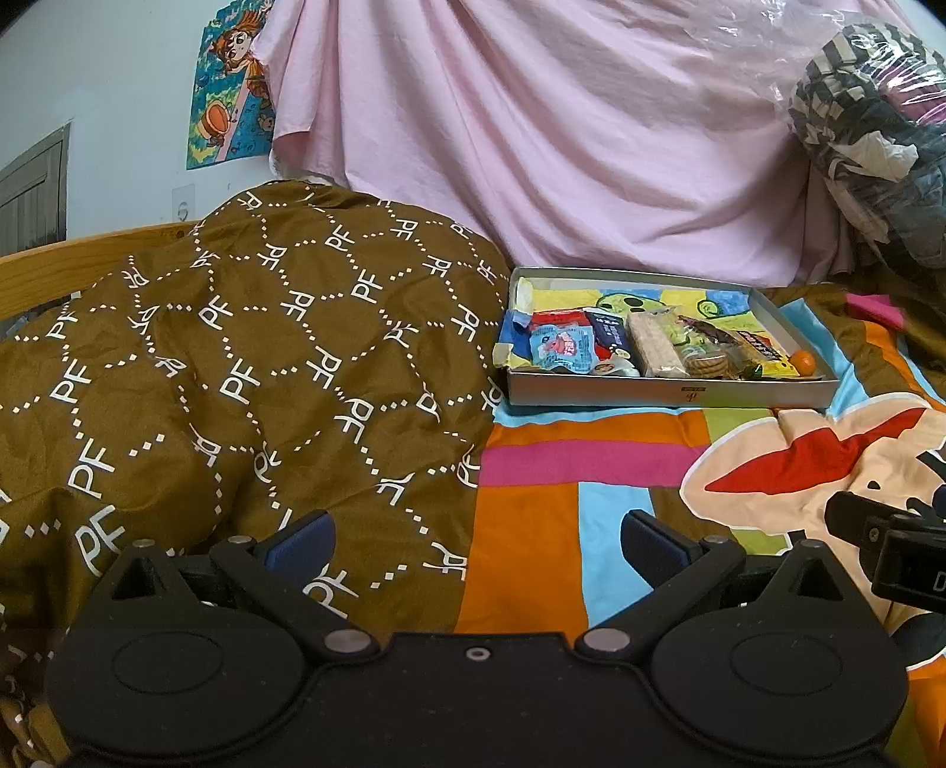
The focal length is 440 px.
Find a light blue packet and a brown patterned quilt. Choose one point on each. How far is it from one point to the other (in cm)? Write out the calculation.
Light blue packet: pixel (559, 349), depth: about 40.8 cm
Brown patterned quilt: pixel (236, 378), depth: about 29.7 cm
Offset across the image: about 26.0 cm
Depth offset = 40.8 - 29.7 = 11.1 cm
Distance = sqrt(offset across the image^2 + depth offset^2) = sqrt(26.0^2 + 11.1^2) = 28.3 cm
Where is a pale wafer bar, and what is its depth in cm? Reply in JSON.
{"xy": [650, 351], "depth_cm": 39.9}
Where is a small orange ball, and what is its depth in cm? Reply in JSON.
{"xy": [802, 362], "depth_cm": 34.7}
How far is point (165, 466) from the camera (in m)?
0.186
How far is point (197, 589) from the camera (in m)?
0.077
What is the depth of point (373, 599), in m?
0.201
